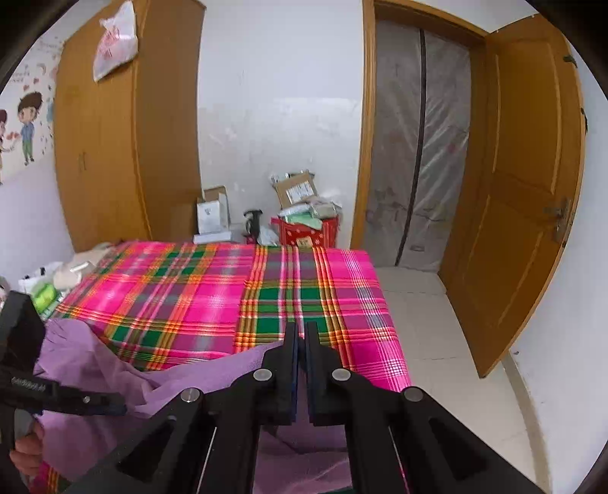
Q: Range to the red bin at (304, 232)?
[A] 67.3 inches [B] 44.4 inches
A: [B]
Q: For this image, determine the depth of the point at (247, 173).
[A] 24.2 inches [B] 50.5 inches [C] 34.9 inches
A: [B]
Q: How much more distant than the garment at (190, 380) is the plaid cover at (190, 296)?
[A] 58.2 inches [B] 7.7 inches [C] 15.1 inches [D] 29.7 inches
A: [B]
